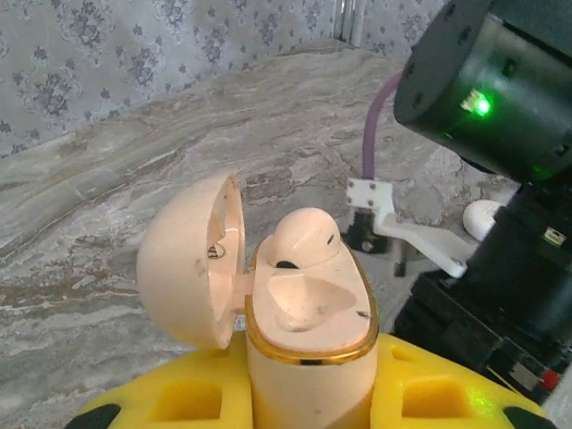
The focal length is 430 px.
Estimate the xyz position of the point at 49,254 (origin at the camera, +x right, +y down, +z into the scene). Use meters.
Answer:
(-0.189, 0.032, 0.349)

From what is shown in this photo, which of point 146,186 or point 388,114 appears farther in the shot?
point 388,114

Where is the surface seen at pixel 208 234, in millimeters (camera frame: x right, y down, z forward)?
(-12, 3, 68)

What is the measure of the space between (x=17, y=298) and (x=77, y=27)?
1.002 ft

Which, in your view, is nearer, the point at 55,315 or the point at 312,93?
the point at 55,315

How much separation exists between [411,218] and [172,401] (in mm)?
359

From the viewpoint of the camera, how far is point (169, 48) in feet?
1.847

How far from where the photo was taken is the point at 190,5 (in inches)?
21.87

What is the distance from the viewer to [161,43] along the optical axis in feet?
1.805

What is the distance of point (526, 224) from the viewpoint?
179 mm

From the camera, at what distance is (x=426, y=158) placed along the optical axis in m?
0.479

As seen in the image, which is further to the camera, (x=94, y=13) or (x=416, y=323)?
(x=94, y=13)

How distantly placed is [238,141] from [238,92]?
0.415ft

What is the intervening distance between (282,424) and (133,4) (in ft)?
1.787

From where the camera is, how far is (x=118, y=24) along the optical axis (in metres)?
0.496

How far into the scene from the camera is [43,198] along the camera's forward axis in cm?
39.9

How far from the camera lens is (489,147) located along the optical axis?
154mm

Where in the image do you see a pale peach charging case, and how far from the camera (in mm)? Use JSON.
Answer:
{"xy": [309, 375], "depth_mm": 61}

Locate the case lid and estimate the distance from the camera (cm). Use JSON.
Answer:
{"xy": [193, 267], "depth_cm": 6.0}
